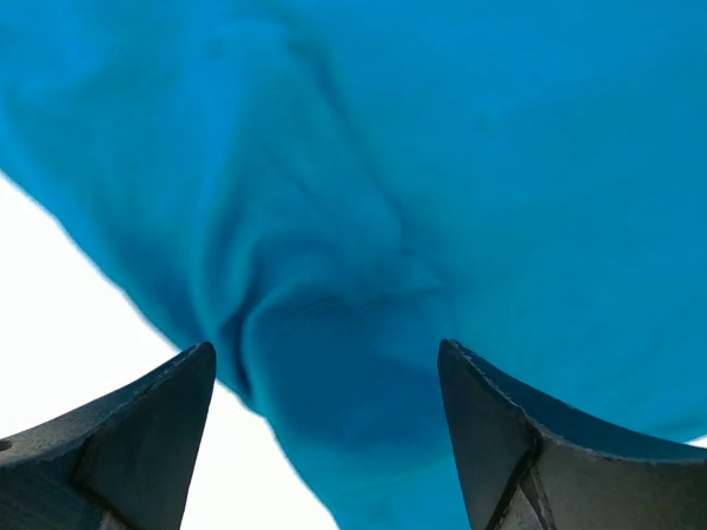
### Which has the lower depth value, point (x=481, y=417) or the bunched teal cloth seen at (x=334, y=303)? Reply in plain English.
Point (x=481, y=417), it seems.

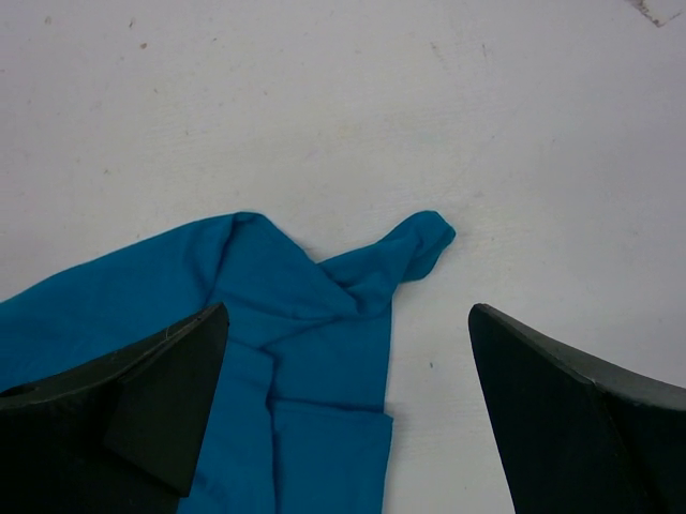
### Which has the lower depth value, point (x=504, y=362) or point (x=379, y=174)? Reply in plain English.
Point (x=504, y=362), it seems.

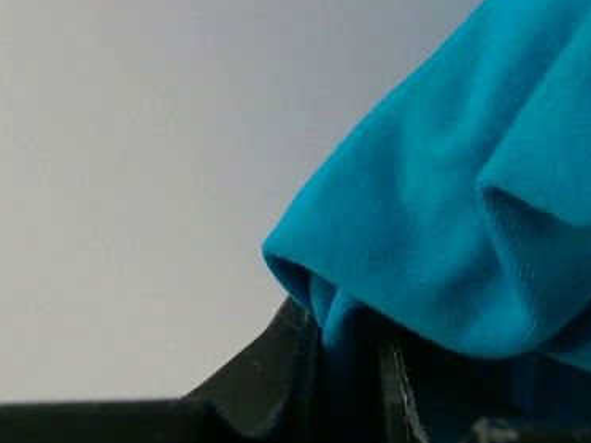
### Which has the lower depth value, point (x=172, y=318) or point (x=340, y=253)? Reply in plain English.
Point (x=340, y=253), it seems.

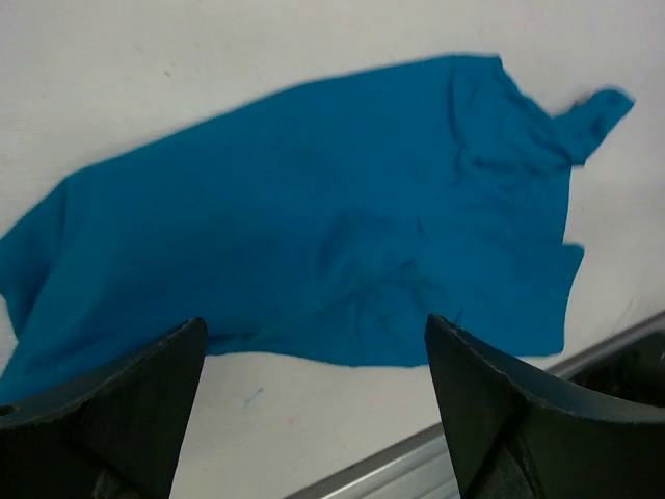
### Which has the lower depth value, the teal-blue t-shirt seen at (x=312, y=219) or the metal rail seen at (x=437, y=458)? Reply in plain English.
The teal-blue t-shirt, it seems.

